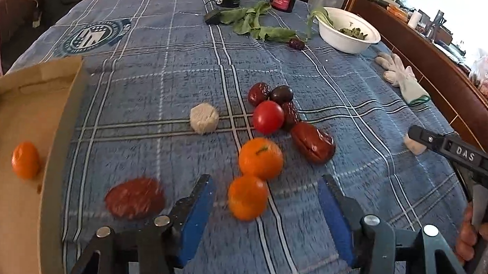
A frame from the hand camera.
closer to camera (the wrinkled red fruit at (x=138, y=198) vs the tomato at (x=267, y=114)) - The wrinkled red fruit
distance between the white bowl at (x=342, y=19) and the tomato at (x=267, y=114) - 15 inches
